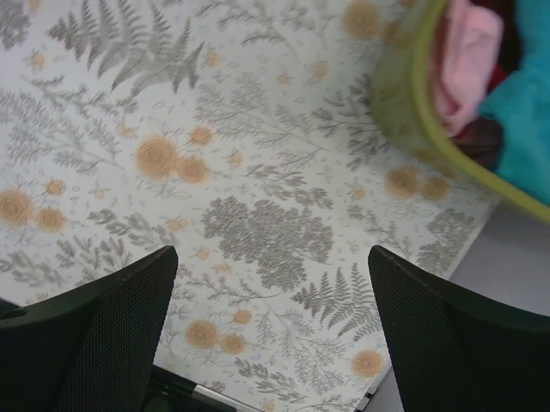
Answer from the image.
Measured from the camera, the teal cloth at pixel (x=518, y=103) is 22.9 cm away.
The patterned table cover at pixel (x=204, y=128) is located 25.6 cm from the end effector's fingertips.
Measured sideways from the fingers, the position of the teal cloth is 16.8 cm right.
